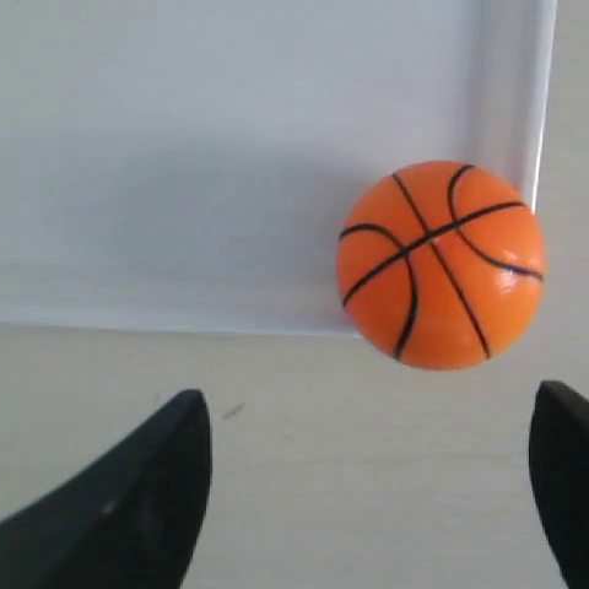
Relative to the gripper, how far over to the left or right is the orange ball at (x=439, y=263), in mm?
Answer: Right 16 mm
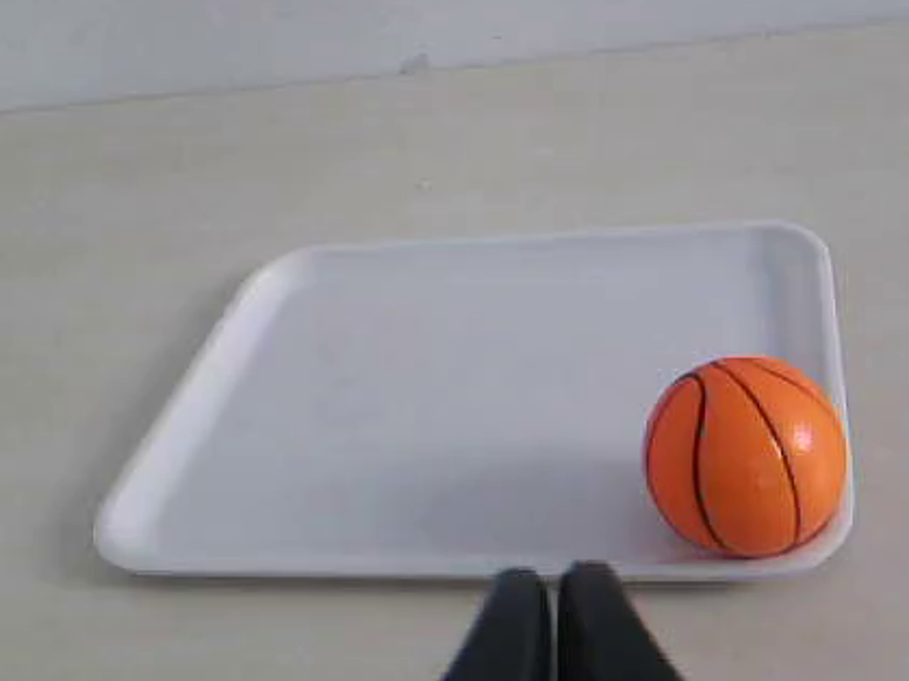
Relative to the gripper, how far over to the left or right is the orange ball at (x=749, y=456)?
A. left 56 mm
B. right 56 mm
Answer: B
